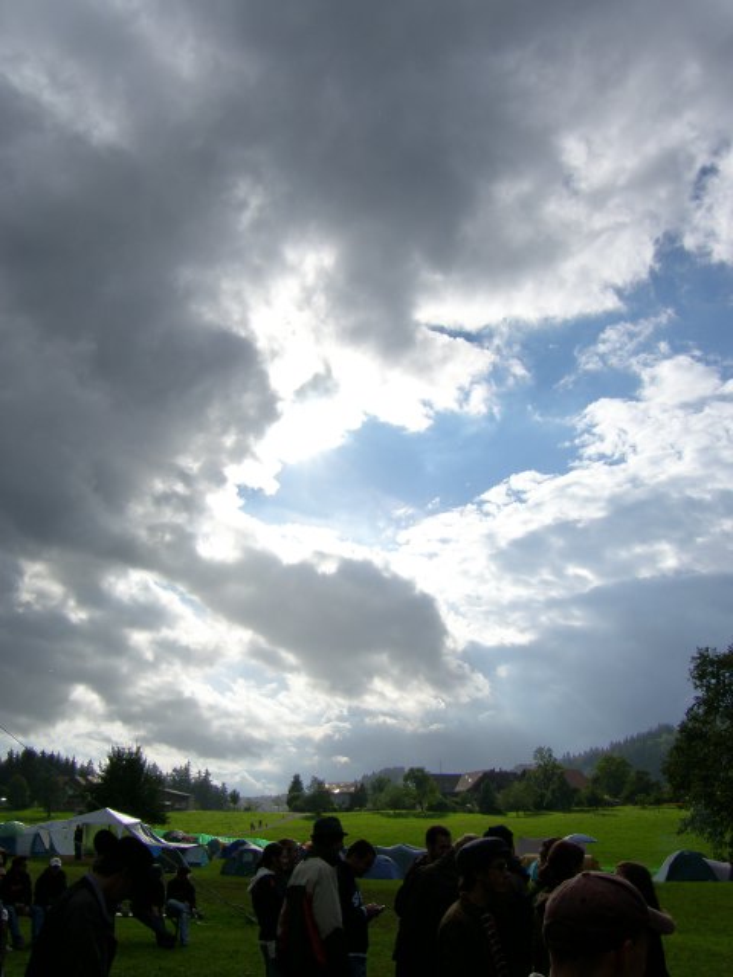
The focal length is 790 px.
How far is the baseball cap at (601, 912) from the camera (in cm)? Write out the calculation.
Edges: (546, 945), (665, 913)
Real span ~ 23.5 cm
Span in pixels = sqrt((665 - 546)**2 + (945 - 913)**2) = 123 px
Distance from the camera = focal length * real span / span in pixels = 790 * 23.5 / 123 = 150.9 cm
